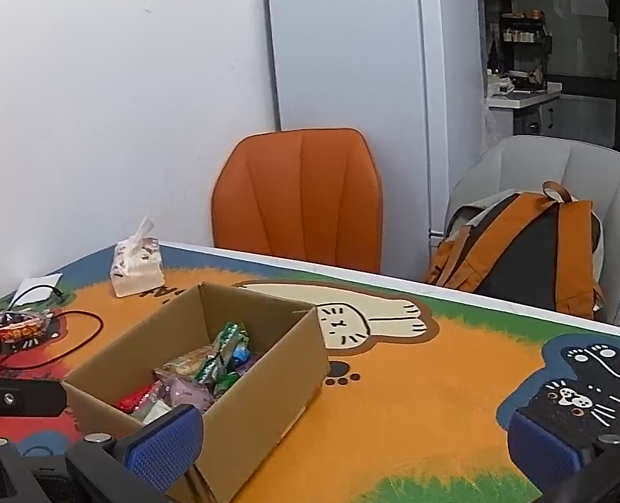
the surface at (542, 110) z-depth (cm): 229.4
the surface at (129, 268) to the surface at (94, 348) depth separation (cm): 13.7
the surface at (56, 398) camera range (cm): 21.2
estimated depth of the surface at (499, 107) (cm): 173.3
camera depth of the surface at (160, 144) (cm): 114.7
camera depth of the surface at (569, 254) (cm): 76.8
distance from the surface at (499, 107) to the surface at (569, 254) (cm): 116.1
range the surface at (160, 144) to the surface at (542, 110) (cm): 203.7
